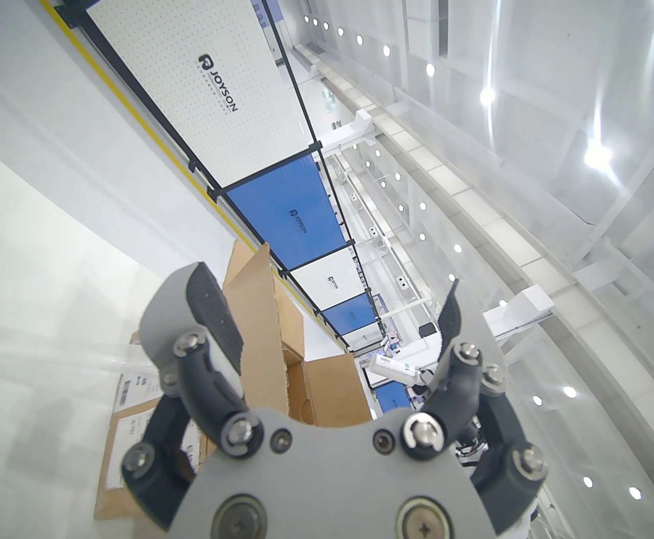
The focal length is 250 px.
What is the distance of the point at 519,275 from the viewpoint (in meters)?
7.509

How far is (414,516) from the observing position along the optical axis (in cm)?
6.2

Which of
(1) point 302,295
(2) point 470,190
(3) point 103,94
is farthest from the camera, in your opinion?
(2) point 470,190

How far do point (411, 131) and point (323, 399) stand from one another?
11.459 metres

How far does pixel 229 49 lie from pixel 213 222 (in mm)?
1311

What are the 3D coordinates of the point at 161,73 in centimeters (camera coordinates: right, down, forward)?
(-121.8, -138.5, 160.9)

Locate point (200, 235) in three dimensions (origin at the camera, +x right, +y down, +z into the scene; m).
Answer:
(-1.051, -0.271, 1.899)

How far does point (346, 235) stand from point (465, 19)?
27.648ft

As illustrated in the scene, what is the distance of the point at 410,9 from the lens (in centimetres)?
766.5

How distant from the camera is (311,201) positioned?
2783 millimetres

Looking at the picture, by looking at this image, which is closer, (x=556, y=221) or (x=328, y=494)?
(x=328, y=494)

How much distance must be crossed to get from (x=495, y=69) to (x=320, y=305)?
27.093ft

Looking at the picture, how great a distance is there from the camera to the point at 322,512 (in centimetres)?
6.3

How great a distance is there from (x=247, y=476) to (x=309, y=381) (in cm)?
51.8

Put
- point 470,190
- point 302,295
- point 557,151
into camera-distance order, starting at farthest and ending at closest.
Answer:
point 470,190 → point 557,151 → point 302,295

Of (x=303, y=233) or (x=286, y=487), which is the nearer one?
(x=286, y=487)

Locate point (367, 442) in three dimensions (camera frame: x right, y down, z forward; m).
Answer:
(0.011, 0.054, 0.075)

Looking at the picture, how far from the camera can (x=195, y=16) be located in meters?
1.430

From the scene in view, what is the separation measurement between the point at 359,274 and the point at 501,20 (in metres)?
7.886

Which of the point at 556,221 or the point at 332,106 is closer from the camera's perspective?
the point at 556,221

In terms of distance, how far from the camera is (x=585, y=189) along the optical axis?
578.9 cm

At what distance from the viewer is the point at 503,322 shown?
7.223 meters

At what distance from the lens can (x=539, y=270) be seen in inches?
275.09
